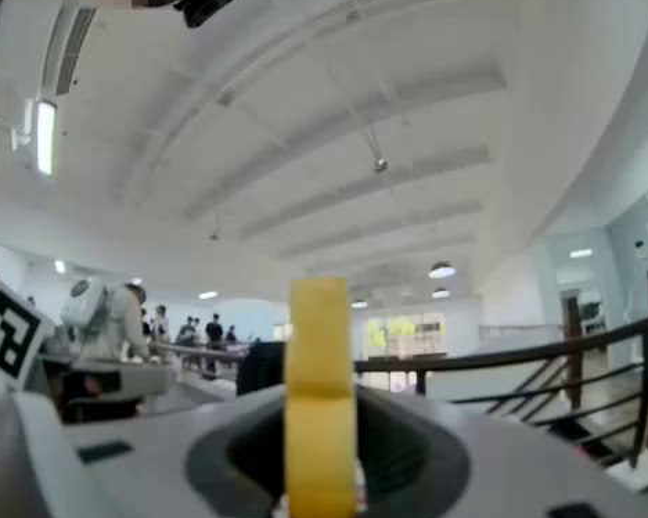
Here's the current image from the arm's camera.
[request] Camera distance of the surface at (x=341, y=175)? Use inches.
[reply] The surface at (x=341, y=175) sits about 128.6 in away.
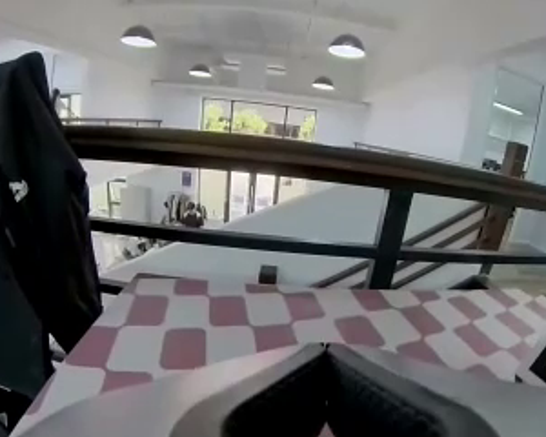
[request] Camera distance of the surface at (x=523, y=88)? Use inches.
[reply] The surface at (x=523, y=88) sits about 91.9 in away.
